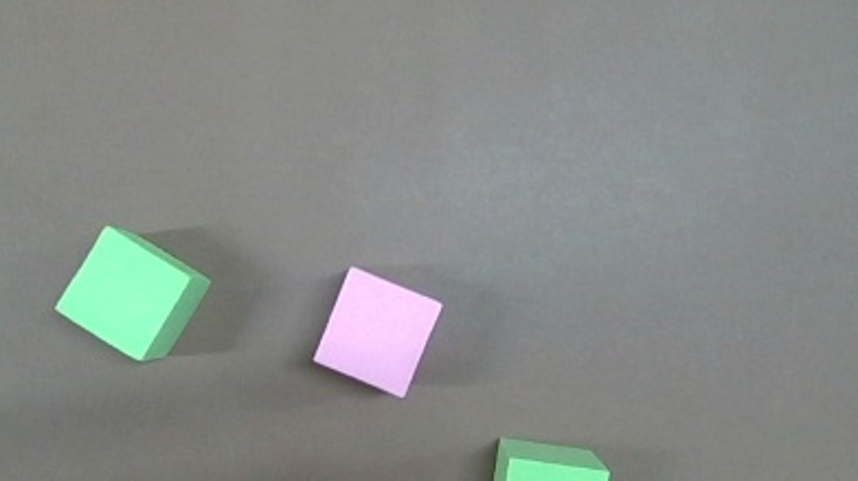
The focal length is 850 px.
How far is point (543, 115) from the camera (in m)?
0.552
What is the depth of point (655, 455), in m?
0.560
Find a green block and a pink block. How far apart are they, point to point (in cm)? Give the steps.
Green block: pixel (134, 295), depth ≈ 50.0 cm
Pink block: pixel (374, 343), depth ≈ 49.9 cm
Gap across the image ≈ 14.4 cm
Depth gap = 50.0 − 49.9 = 0.1 cm
Straight-line distance = √(gap across the image² + depth gap²) = √(14.4² + 0.1²) = 14.4 cm
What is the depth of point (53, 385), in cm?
56.6
